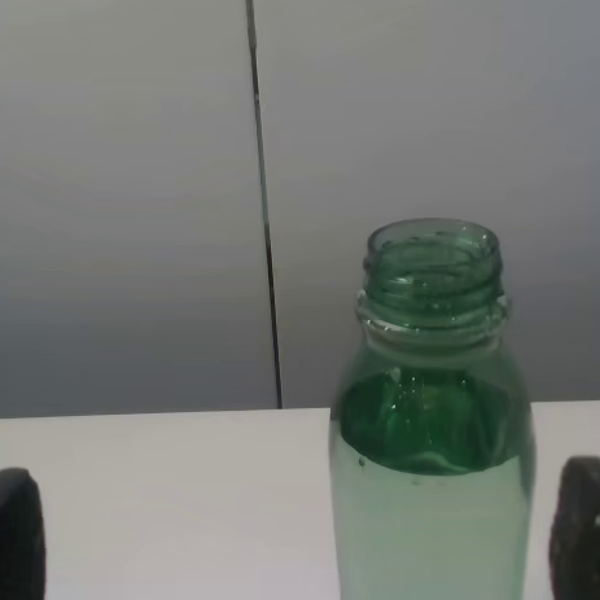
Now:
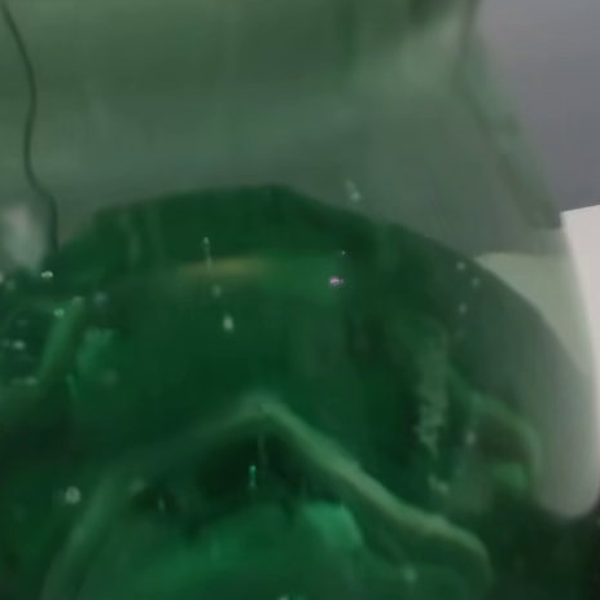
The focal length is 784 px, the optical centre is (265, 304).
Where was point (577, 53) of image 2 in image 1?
out of view
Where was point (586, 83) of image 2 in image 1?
out of view
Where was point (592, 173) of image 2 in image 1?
out of view
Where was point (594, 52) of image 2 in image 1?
out of view
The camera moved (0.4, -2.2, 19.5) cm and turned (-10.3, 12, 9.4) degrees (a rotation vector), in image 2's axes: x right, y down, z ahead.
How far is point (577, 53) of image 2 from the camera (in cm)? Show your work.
Match in image 1: out of view, so can't triangulate
Depth by eye ≈ 47.7 cm
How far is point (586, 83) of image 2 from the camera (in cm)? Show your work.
Match in image 1: out of view, so can't triangulate
Depth by eye ≈ 49.0 cm
